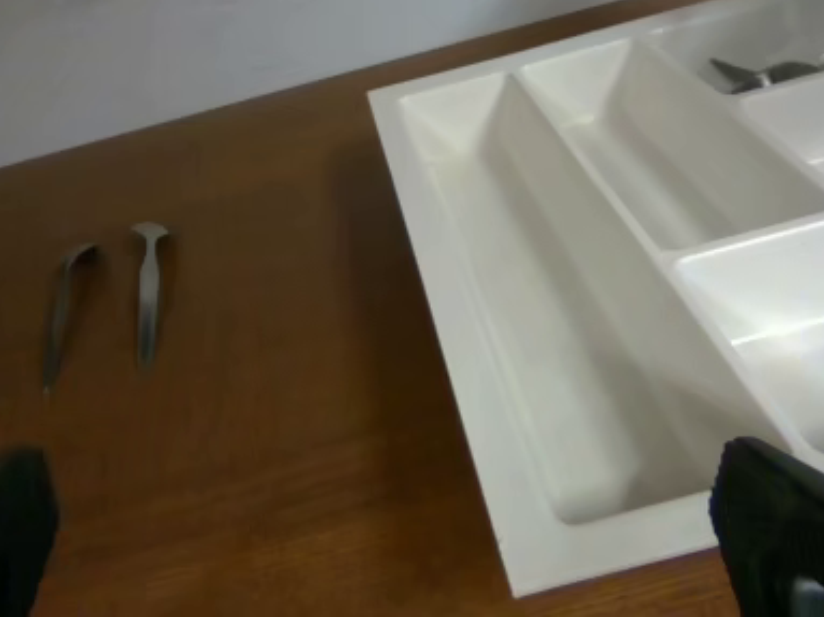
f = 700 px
left or right for the metal utensil at pixel (145, 228) Answer: Left
Would the hand remain short of the metal utensil at pixel (145, 228) following a 10cm forward move along its axis? Answer: Yes
